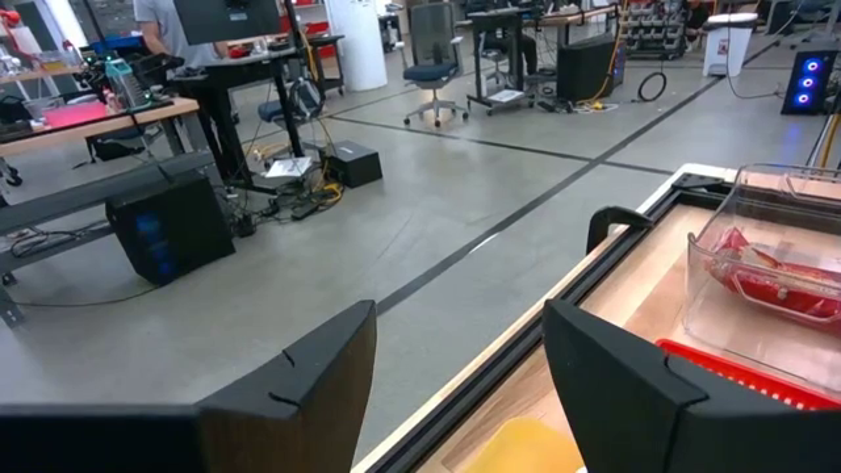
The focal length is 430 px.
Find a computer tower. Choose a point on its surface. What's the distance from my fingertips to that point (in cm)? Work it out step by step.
Where the fingertips would meet: pixel (463, 315), depth ≈ 11.0 cm
Computer tower: pixel (167, 218), depth ≈ 216.4 cm
Ahead = object depth − fingertip depth = 216.4 − 11.0 = 205.4 cm
Right of the fingertips ≈ -132.5 cm
Down from the fingertips ≈ -13.1 cm
Total distance = √(ahead² + right² + down²) = √(205.4² + (-132.5)² + (-13.1)²) = 244.8 cm
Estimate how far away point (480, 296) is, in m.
1.86
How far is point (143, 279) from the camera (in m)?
2.34
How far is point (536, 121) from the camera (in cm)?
401.2
